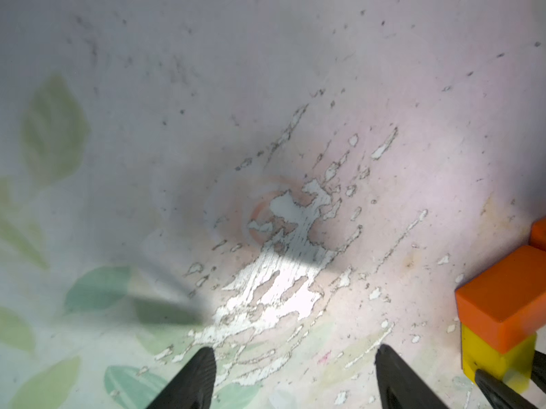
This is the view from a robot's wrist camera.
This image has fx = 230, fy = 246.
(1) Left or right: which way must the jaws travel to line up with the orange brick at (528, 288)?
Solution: The orange brick at (528, 288)? right.
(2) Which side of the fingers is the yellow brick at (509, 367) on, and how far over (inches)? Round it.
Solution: Just about 5 in to the right.
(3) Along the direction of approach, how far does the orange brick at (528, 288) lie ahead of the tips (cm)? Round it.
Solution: That'd be 4 cm.
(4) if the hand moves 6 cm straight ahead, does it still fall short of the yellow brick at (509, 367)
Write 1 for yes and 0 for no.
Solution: 0
